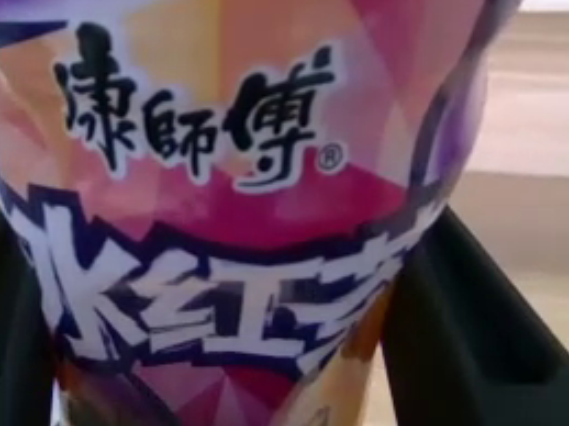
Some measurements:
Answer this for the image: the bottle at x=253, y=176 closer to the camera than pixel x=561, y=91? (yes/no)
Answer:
yes
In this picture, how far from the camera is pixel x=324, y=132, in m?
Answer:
0.069 m
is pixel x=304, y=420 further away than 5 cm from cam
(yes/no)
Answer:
yes
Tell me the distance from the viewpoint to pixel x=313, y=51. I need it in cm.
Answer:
6.4 cm
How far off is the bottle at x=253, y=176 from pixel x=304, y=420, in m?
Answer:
0.043 m
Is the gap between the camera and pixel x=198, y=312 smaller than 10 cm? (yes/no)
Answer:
yes
